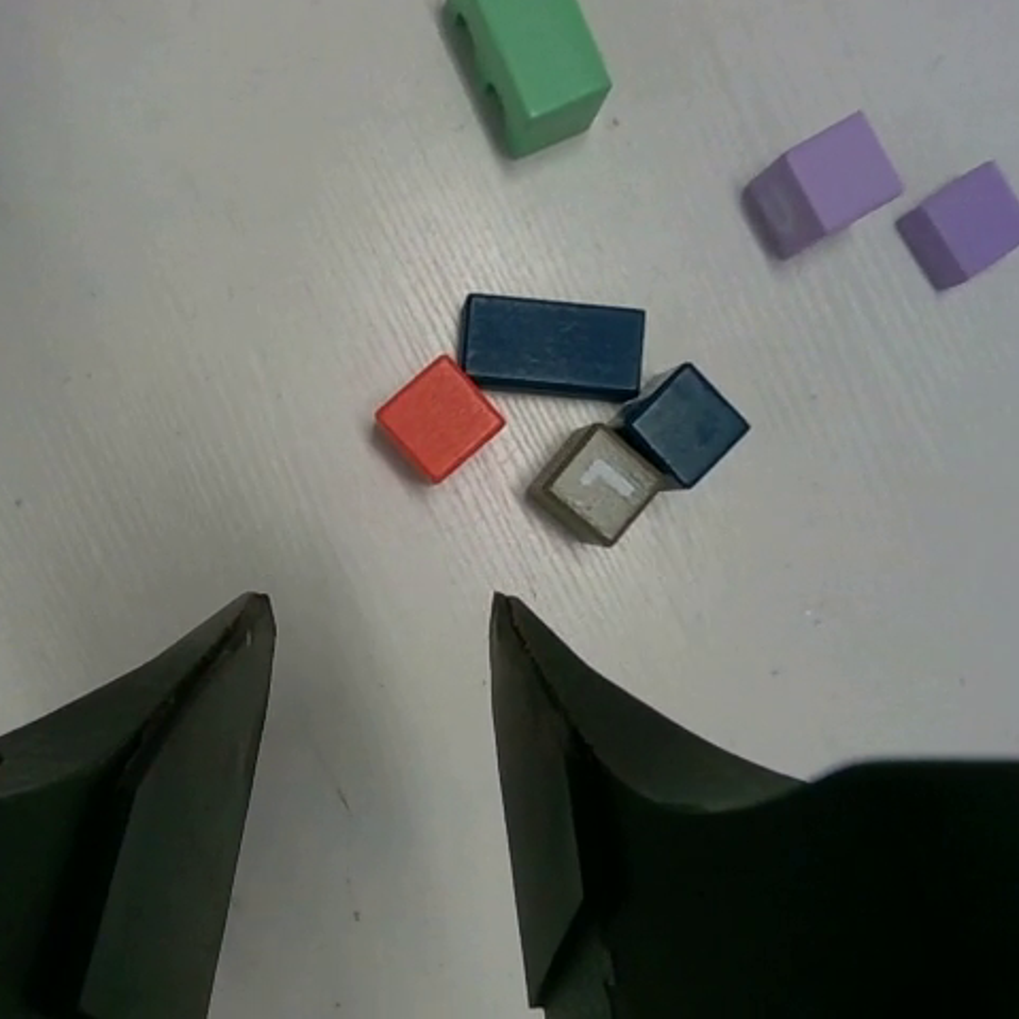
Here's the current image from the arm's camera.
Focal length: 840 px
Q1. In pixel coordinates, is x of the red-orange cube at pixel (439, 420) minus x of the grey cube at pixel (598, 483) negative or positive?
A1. negative

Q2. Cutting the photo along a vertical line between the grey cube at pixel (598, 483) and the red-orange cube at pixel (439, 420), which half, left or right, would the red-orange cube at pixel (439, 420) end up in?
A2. left

